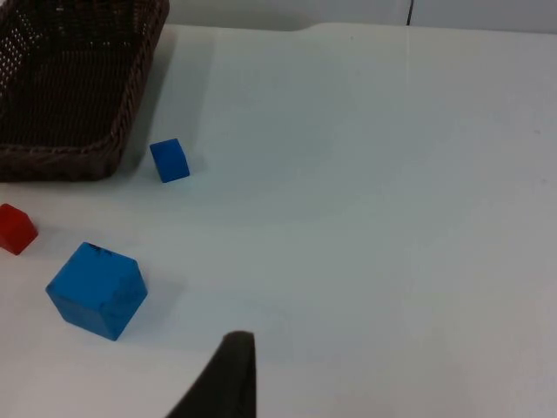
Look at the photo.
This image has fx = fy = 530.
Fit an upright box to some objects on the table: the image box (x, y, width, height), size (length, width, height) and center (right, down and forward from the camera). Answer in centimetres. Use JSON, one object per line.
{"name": "small blue cube", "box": [46, 243, 101, 97], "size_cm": [5.1, 5.0, 4.9], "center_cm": [-14.0, 6.8, 41.8]}
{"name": "small blue cube", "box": [150, 139, 40, 44], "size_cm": [3.0, 2.5, 3.1], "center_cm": [-10.8, -4.7, 53.1]}

